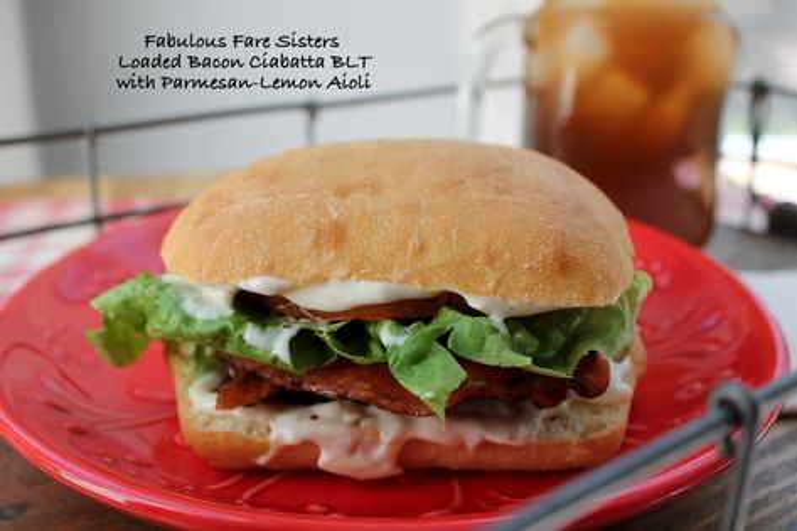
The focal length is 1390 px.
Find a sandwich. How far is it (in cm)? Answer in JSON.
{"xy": [391, 312], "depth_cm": 33.4}
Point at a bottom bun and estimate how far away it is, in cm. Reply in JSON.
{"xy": [405, 434], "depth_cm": 33.9}
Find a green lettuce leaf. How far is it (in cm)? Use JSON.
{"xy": [369, 343], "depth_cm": 33.7}
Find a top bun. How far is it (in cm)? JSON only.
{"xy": [411, 225], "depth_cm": 33.7}
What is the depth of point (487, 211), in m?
0.34
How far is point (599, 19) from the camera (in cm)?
46.5
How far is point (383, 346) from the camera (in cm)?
33.5
